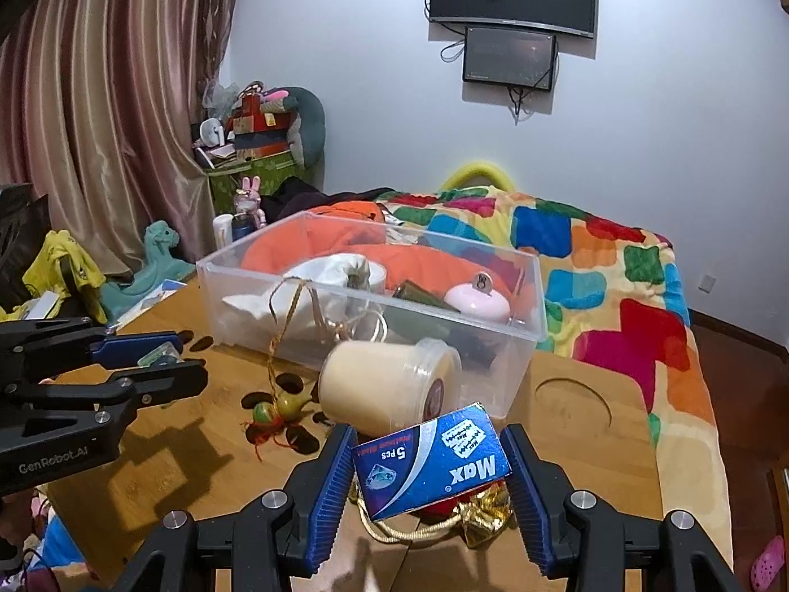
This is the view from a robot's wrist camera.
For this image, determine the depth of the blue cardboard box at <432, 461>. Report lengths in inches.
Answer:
The blue cardboard box at <432, 461> sits about 4.1 in away.
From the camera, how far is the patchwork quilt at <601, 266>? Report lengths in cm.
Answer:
It's about 64.8 cm away.
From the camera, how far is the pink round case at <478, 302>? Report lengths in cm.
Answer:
It's 28.6 cm away.
